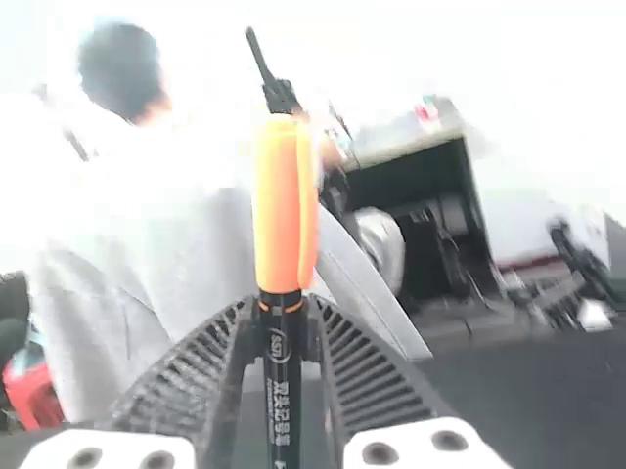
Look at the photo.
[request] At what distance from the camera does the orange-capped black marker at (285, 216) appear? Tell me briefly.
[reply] Along the camera's viewing axis, the orange-capped black marker at (285, 216) is 4.4 in out.
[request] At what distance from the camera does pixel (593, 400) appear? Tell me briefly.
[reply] Along the camera's viewing axis, pixel (593, 400) is 13.8 in out.
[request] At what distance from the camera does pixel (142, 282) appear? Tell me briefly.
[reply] Along the camera's viewing axis, pixel (142, 282) is 24.3 in out.
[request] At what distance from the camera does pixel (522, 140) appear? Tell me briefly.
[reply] Along the camera's viewing axis, pixel (522, 140) is 61.4 in out.
